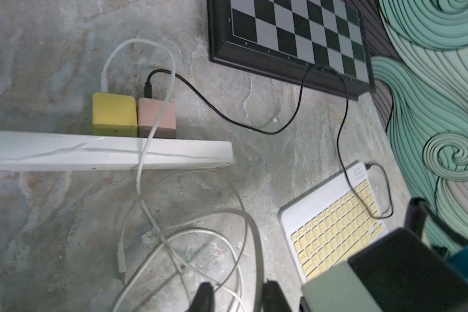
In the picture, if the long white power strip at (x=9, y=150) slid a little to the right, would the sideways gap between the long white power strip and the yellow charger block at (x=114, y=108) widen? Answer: No.
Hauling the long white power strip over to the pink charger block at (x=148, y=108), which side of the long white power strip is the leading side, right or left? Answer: Right.
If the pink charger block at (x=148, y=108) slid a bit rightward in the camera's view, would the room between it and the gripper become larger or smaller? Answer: Smaller.
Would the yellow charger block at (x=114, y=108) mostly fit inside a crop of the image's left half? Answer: Yes.
